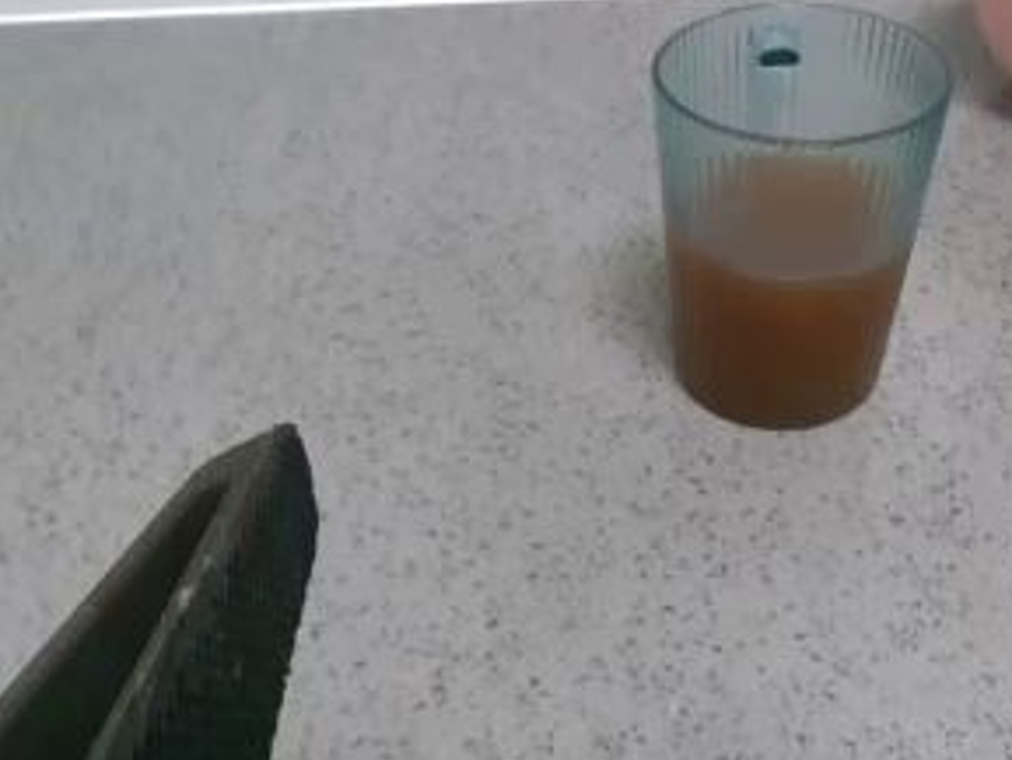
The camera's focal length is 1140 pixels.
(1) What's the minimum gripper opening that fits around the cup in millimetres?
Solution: About 73 mm.
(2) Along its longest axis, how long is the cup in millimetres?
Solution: About 131 mm.
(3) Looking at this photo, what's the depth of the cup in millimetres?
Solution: About 360 mm.
